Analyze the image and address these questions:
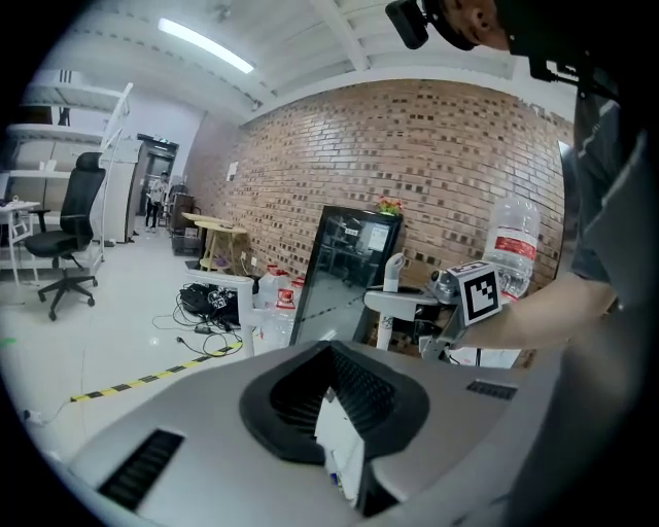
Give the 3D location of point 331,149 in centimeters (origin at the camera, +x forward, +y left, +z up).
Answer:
(132.1, 0.9, 104.6)

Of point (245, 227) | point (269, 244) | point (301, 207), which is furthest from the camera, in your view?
point (245, 227)

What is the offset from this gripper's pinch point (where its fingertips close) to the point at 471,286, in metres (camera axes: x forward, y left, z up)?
(0.050, -0.171, 0.016)

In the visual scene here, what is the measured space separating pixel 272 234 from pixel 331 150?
1.095 metres

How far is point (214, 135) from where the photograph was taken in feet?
8.937

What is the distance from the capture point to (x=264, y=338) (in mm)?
1026

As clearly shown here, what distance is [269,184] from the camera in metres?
1.762

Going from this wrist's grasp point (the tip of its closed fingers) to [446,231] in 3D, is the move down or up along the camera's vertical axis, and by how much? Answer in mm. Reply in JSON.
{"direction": "up", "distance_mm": 235}

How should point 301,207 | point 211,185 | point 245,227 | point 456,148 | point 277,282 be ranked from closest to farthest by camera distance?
point 456,148, point 277,282, point 301,207, point 245,227, point 211,185

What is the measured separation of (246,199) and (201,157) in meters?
3.187

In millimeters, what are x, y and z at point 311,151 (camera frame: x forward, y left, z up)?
(1437, 215, 1117)

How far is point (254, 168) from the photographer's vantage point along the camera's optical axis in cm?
194.2

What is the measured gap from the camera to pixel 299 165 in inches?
59.67

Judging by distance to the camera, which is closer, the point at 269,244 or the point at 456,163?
the point at 456,163

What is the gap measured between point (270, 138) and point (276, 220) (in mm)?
1301

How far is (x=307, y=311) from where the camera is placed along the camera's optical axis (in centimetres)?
90.4

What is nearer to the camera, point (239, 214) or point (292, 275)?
point (292, 275)

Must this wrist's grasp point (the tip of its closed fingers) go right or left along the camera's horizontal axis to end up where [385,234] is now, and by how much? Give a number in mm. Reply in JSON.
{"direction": "right", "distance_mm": 233}

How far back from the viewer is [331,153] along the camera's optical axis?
4.335 ft

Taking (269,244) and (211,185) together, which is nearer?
(269,244)

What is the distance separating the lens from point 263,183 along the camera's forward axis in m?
1.824

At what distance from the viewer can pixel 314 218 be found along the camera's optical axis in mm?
1420

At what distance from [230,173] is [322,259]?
282.4cm

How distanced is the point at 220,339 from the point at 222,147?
3907 mm

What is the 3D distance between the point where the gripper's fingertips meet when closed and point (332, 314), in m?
0.760

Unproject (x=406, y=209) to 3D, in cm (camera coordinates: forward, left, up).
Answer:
(102.3, -53.0, 34.9)

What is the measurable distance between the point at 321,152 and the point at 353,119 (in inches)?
17.89
